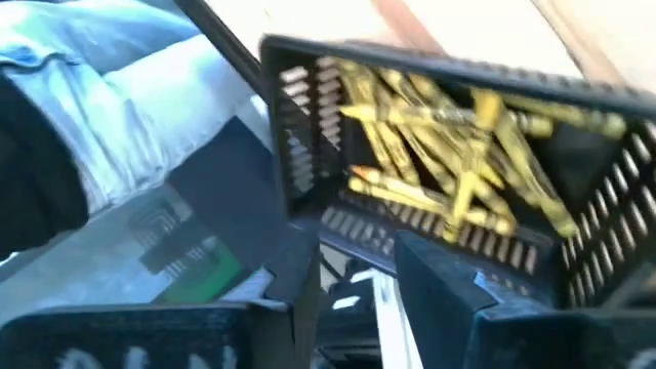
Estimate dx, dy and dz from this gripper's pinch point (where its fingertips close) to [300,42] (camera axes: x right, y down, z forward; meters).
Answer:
(-0.023, -0.073, 0.018)

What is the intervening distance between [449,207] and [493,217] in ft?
0.074

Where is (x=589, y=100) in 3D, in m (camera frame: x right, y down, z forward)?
(0.067, -0.022, 0.086)

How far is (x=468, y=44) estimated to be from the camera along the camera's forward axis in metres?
0.145

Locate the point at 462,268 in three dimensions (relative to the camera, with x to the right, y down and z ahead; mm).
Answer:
(30, 19, 77)

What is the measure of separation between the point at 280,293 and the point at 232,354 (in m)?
0.027

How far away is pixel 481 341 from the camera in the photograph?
5.8 cm

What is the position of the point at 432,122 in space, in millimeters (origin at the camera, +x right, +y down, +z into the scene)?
(47, -30, 158)

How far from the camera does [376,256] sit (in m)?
0.182

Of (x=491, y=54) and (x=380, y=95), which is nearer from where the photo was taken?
(x=491, y=54)

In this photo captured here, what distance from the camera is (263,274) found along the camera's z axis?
72 mm

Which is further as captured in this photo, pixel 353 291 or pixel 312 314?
pixel 353 291

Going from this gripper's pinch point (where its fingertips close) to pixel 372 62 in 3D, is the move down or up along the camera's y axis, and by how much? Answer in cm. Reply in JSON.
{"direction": "up", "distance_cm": 6.1}

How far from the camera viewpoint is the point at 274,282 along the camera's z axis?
0.068m

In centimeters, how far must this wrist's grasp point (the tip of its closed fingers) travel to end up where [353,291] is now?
27.5

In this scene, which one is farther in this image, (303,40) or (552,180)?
(552,180)

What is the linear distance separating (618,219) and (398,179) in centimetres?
9.9

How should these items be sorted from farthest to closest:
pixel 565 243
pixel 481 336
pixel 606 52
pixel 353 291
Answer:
pixel 353 291
pixel 565 243
pixel 606 52
pixel 481 336

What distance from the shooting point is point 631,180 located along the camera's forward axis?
0.403ft

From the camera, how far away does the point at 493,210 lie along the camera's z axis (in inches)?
6.87

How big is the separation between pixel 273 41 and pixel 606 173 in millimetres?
150

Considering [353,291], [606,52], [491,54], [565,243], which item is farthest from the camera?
[353,291]

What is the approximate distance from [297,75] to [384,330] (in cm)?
16.0

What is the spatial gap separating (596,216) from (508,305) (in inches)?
4.55

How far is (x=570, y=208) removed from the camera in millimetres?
159

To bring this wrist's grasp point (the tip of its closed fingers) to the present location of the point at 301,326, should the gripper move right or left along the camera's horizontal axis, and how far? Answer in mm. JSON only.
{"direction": "left", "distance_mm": 17}

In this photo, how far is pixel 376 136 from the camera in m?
0.183
